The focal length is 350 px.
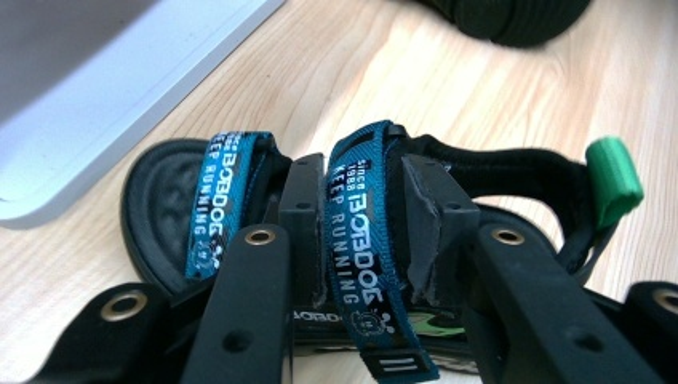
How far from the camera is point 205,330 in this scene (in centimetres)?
5.3

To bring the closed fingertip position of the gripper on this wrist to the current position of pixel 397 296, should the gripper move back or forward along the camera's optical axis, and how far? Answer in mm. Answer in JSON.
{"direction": "back", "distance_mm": 17}

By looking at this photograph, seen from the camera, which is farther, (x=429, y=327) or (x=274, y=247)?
(x=429, y=327)

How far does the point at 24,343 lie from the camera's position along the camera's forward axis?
0.474ft

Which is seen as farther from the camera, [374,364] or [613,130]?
[613,130]

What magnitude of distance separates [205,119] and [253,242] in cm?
15.4

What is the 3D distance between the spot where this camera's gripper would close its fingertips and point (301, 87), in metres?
0.133

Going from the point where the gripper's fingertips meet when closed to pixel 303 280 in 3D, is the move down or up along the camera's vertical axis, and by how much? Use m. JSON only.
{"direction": "down", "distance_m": 0.026}

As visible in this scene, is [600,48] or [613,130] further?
[600,48]

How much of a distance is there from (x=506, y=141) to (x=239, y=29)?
0.187 m

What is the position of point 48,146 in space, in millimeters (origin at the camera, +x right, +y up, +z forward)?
(-152, 24, 180)

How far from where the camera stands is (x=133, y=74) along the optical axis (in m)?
0.206

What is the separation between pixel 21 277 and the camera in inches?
6.16

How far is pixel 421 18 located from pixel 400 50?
0.042 m

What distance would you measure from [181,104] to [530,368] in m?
0.215

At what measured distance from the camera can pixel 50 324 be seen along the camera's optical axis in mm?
148

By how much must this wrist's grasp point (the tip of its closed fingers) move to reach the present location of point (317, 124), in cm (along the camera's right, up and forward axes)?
(-1.8, 3.6, 10.1)

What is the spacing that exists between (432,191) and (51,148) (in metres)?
0.198

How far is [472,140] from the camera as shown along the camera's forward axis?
0.211 m

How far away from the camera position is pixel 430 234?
0.082 metres

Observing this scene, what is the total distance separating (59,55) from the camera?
209 millimetres

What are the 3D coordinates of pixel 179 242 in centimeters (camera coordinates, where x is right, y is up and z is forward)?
(-5.0, -1.6, 10.8)

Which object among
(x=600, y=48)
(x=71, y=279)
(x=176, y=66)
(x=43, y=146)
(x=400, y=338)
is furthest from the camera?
(x=600, y=48)

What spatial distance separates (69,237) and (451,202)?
180 millimetres

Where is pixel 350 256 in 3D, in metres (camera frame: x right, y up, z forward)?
(0.003, -0.017, 0.091)

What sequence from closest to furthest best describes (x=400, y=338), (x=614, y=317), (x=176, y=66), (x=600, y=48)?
1. (x=614, y=317)
2. (x=400, y=338)
3. (x=176, y=66)
4. (x=600, y=48)

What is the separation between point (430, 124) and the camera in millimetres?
215
